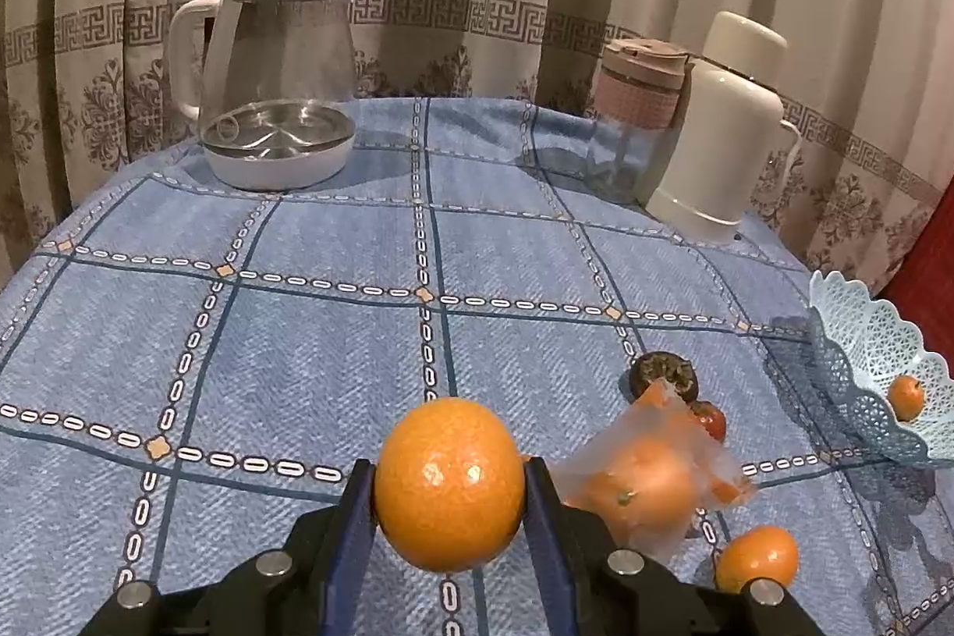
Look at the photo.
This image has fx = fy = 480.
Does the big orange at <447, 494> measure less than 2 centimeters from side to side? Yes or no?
no

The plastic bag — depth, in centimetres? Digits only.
16.7

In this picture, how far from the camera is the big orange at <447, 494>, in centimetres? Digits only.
9.9

